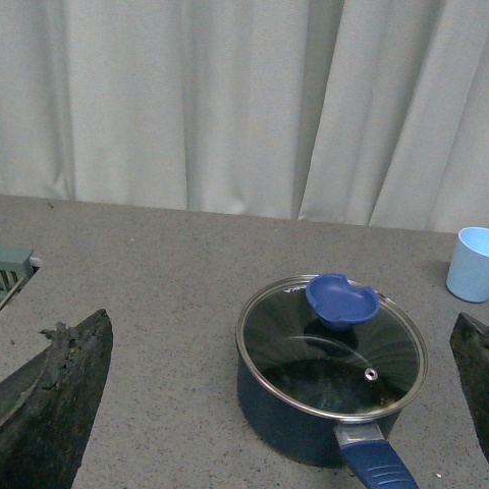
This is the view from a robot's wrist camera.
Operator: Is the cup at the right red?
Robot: No, the cup is light blue.
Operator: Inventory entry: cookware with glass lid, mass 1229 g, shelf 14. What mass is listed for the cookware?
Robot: 1229 g
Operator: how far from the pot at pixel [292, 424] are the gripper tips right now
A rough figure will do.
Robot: around 0.25 meters
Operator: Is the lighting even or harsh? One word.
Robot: Even
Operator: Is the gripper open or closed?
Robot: It is open.
